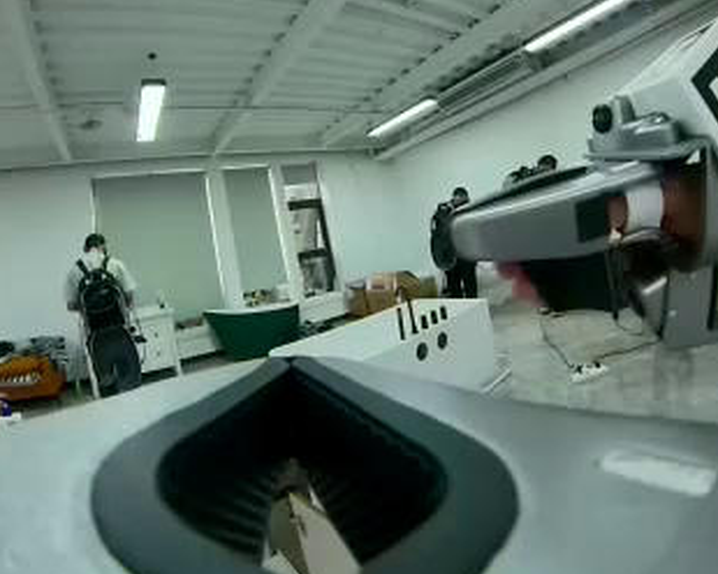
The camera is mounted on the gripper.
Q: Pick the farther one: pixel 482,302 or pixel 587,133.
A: Pixel 587,133, I'd say.
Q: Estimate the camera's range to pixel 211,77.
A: Pixel 211,77 sits about 2.57m away.
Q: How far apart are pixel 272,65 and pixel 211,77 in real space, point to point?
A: 0.60m or so.
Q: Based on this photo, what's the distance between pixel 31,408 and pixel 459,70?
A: It comes to 6.05m.
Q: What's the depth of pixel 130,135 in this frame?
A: 3.27m or so.
